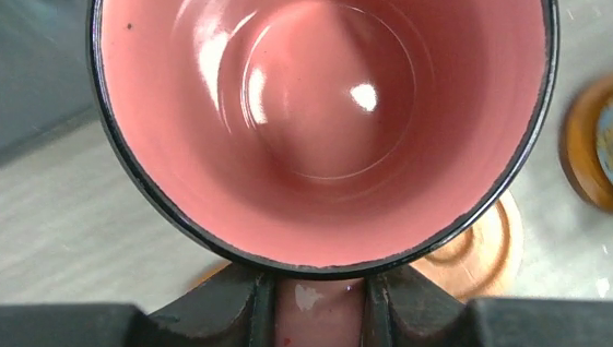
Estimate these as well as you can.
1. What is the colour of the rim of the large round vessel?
The rim of the vessel is black.
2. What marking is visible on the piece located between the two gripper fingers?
There is a pale, irregular patch on its surface.
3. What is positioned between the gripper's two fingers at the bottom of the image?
The lower part of the cup is between the gripper's two fingers.
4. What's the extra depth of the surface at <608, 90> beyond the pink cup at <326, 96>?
about 0.197 meters
